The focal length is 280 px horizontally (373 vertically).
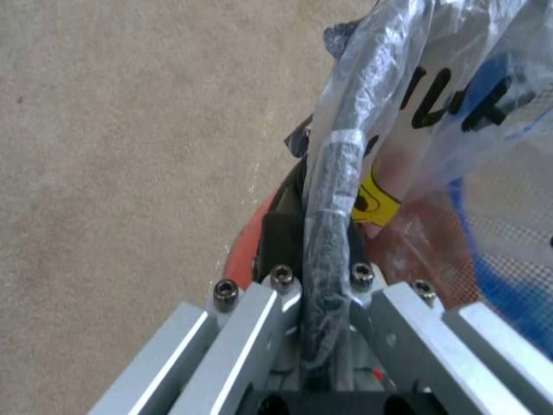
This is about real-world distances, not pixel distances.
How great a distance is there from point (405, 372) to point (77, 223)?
1.490 feet

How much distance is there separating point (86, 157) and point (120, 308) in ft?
0.597

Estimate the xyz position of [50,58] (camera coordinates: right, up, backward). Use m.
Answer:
(-0.366, 0.180, -0.453)

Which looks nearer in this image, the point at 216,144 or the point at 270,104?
the point at 216,144

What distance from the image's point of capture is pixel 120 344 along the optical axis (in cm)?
38.1

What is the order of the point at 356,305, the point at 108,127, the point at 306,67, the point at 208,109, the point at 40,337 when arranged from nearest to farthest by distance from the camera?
the point at 356,305, the point at 40,337, the point at 108,127, the point at 208,109, the point at 306,67

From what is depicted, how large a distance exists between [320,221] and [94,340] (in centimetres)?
40.3

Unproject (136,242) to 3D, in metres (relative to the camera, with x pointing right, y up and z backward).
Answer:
(-0.205, -0.041, -0.414)

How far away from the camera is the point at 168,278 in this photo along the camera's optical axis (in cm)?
41.5

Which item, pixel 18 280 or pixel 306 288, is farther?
pixel 18 280

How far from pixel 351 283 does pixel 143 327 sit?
1.251ft

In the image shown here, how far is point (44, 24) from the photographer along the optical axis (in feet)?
1.526

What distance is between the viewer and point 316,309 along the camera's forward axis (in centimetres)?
9.1

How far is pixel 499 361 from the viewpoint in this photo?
0.066m

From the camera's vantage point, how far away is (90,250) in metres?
0.396

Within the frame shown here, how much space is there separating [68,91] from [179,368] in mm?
513

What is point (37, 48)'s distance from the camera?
17.78 inches

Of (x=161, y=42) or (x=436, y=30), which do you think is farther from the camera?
(x=161, y=42)

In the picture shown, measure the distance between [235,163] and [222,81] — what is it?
132mm

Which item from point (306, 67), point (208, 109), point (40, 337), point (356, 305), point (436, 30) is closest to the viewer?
point (356, 305)

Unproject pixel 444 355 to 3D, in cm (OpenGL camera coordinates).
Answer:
(3.9, -2.6, -6.4)

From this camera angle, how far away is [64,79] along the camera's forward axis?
0.450 meters

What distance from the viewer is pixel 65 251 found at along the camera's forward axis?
0.388 m
